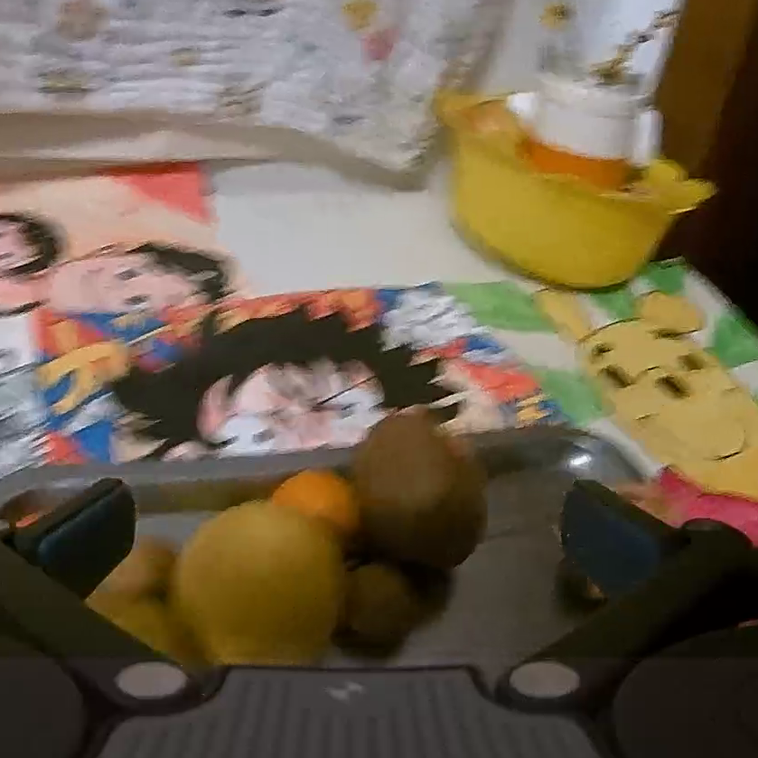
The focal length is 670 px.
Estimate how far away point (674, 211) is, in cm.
42.9
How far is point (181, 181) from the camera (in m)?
0.485
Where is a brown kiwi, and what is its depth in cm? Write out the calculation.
Position in the image: (419, 485)
Edges: (363, 443), (474, 549)
Apparent span = √((474 − 363)² + (549 − 443)²) = 153 px
Actual span ≈ 6.0 cm
Distance = focal length × actual span / apparent span = 670 × 6.0 / 153 = 26.3 cm
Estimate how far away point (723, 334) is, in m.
0.481
